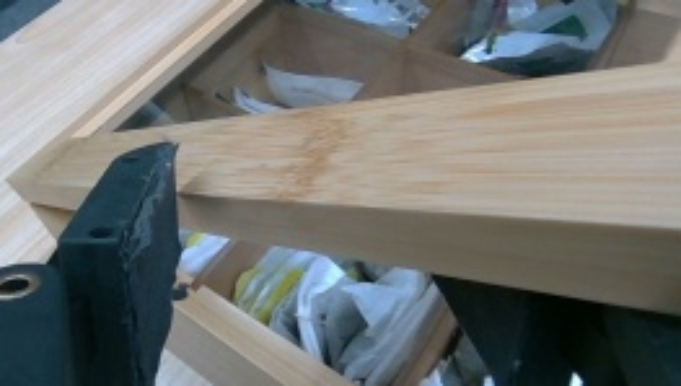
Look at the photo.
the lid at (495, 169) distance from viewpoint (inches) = 3.1
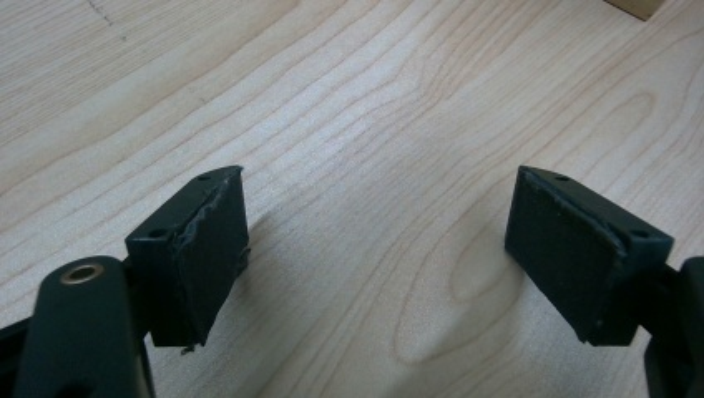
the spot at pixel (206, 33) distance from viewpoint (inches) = 5.4
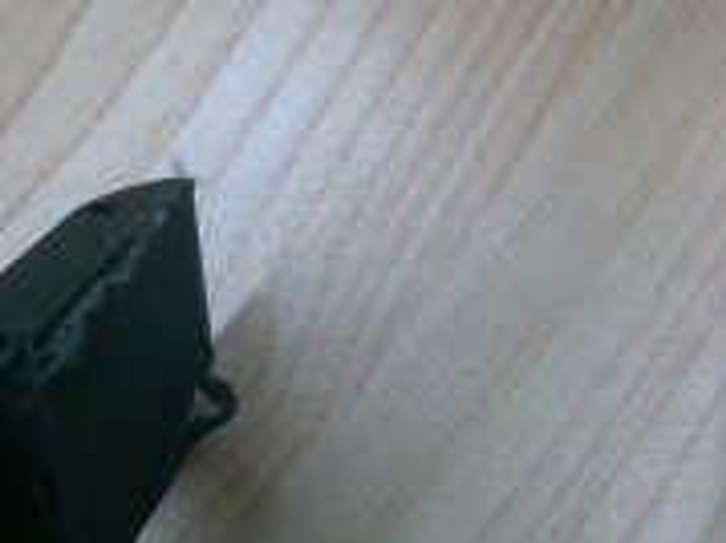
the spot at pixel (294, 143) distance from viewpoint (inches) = 4.6
